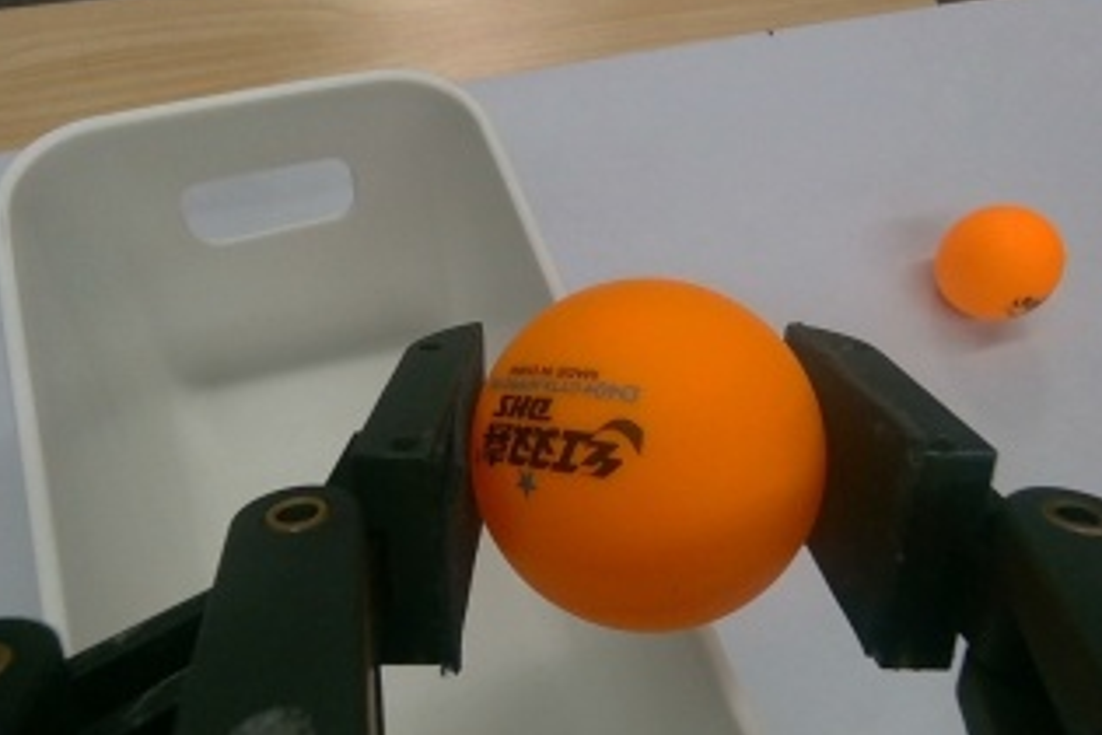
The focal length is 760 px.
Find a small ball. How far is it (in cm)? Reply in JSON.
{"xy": [998, 260], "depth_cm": 25.6}
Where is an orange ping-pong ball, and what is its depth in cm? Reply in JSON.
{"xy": [648, 449], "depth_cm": 8.0}
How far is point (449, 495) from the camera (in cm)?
7.9
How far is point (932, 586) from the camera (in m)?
0.078
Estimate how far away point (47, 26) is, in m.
0.313
